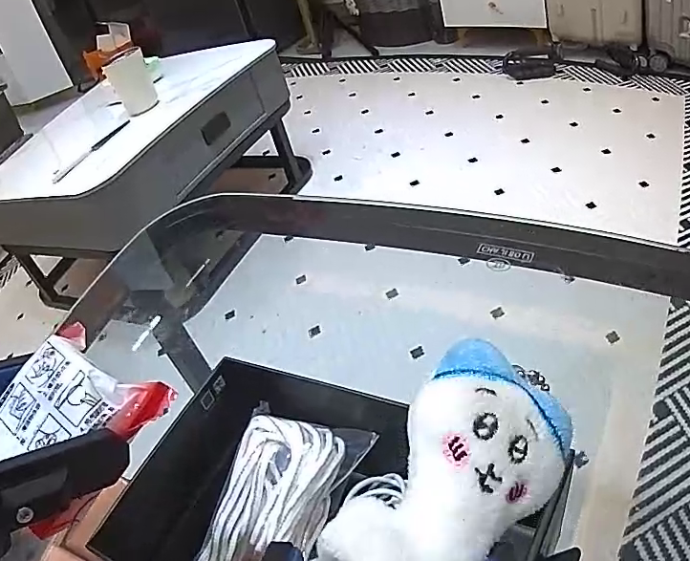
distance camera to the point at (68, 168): 1037 millimetres
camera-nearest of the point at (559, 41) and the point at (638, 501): the point at (638, 501)
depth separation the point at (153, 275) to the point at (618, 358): 206 millimetres
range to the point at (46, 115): 2819 millimetres
